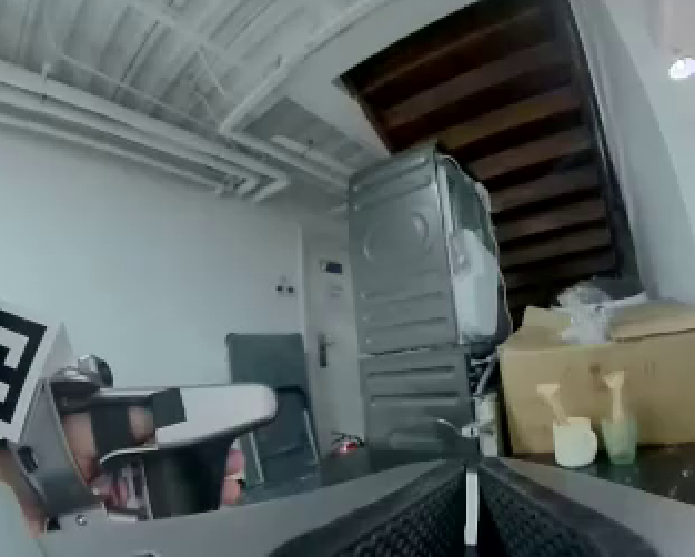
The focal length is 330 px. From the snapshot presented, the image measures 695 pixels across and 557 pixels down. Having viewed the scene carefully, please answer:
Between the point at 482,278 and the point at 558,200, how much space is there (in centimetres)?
128.8

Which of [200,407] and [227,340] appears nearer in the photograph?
[200,407]

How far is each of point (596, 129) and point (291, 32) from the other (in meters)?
1.799

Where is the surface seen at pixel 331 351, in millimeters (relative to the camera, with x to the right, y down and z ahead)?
(-151, 644, 3051)

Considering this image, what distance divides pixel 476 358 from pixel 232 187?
89.51 inches

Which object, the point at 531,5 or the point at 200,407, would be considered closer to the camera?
the point at 200,407

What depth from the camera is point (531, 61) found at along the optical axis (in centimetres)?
143.4

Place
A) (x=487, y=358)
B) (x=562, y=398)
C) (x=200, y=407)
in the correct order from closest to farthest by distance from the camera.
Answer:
1. (x=200, y=407)
2. (x=562, y=398)
3. (x=487, y=358)

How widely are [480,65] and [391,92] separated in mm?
544

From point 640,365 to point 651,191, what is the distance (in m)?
0.960

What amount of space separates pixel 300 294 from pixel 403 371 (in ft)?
6.090

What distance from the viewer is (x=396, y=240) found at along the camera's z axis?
1.344m

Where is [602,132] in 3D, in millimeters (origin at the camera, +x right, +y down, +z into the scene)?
(1438, -927, 1508)

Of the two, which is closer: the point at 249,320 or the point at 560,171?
the point at 560,171

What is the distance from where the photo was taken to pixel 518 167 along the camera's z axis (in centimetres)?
185.6

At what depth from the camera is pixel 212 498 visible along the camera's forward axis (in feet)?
0.634

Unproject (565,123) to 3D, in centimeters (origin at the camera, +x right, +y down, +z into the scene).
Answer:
(121.5, -96.9, 160.1)

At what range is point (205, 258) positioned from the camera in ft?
8.364

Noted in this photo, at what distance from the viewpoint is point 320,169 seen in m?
2.507

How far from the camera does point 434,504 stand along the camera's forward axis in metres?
0.085

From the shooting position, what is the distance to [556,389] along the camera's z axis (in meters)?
0.553

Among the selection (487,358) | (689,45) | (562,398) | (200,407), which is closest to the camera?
(200,407)

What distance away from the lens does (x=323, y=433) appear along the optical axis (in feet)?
9.005
